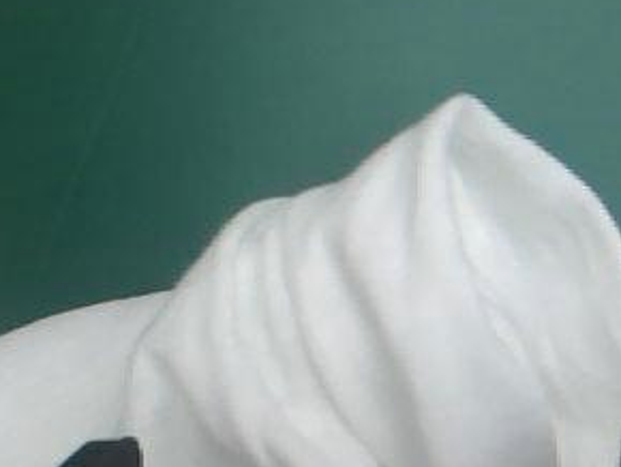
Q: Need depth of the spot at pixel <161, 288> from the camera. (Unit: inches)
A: 7.8 inches
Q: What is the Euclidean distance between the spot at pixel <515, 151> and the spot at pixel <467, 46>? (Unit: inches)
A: 0.9 inches
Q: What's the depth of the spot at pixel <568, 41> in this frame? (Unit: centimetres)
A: 18.4 centimetres
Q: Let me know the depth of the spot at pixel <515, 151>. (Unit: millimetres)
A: 176 millimetres
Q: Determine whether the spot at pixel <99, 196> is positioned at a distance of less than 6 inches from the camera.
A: no
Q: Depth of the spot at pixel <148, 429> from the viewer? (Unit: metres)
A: 0.170 metres
